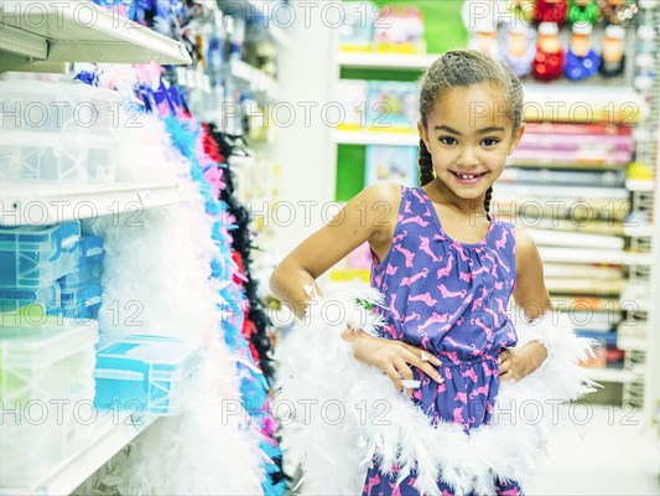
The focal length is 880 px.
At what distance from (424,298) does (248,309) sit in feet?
2.95

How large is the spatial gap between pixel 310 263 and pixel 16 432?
0.72 m

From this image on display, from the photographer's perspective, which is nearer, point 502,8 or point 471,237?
point 471,237

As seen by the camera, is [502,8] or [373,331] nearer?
[373,331]

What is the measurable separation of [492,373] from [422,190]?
0.41m

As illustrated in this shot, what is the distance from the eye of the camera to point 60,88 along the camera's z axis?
60.0 inches

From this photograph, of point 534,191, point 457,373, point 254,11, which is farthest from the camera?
point 534,191

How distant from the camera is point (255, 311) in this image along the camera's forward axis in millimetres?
2609

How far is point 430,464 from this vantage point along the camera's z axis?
1.68 meters

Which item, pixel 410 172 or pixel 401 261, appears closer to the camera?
pixel 401 261

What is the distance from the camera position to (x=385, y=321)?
1.80m

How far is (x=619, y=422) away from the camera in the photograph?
4.82m

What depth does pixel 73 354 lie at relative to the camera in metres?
1.45

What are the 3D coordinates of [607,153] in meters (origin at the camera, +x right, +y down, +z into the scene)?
(1.64, -0.56, 5.18)

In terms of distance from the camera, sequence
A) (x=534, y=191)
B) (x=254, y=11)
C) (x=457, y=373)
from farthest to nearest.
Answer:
(x=534, y=191) > (x=254, y=11) > (x=457, y=373)

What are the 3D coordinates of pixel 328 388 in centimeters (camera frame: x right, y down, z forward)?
(0, 30, 186)

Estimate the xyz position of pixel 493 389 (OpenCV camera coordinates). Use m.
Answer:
(0.33, 0.29, 1.79)

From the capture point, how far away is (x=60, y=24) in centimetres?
153

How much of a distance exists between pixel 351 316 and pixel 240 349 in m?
0.62

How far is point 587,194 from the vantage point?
5.18m

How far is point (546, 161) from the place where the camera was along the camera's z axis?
17.4 feet

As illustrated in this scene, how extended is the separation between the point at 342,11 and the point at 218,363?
3.31 meters

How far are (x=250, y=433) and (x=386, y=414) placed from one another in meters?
0.61
